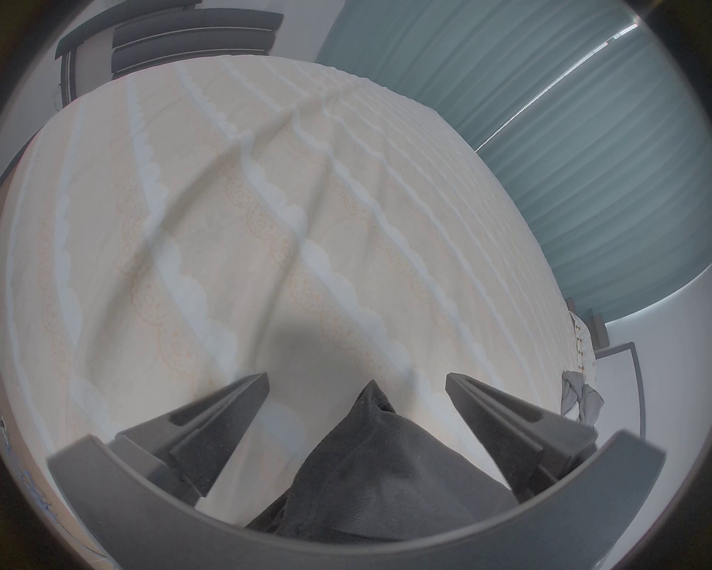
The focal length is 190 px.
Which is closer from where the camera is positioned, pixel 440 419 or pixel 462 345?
pixel 440 419

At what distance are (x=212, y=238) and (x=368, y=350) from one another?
113mm

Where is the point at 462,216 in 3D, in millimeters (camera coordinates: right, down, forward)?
(165, -105, 261)

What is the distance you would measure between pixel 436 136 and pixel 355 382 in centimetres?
61.6

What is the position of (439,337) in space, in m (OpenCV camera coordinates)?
(0.070, 0.043, 0.147)

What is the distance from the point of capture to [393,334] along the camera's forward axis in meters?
0.126

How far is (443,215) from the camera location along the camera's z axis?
8.92 inches

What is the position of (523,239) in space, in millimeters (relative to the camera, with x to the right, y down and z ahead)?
(561, -153, 499)

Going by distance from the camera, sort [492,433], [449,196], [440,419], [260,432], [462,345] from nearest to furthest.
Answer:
[492,433], [260,432], [440,419], [462,345], [449,196]

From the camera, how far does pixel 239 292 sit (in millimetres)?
90

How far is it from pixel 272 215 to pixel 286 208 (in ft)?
0.039

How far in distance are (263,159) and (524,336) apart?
41.3 cm

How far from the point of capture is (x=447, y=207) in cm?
24.2

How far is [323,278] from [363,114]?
31.5cm

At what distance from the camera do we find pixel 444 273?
0.590 ft

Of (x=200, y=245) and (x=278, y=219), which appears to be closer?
(x=200, y=245)

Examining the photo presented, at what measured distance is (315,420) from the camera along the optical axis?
8.6 centimetres

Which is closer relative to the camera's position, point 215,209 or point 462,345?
point 215,209

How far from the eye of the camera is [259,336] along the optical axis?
0.088 m

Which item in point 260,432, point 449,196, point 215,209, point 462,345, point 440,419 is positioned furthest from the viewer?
point 449,196

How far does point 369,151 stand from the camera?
0.202m

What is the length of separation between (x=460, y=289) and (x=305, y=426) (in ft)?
0.601

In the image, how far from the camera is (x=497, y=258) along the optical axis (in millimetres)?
279
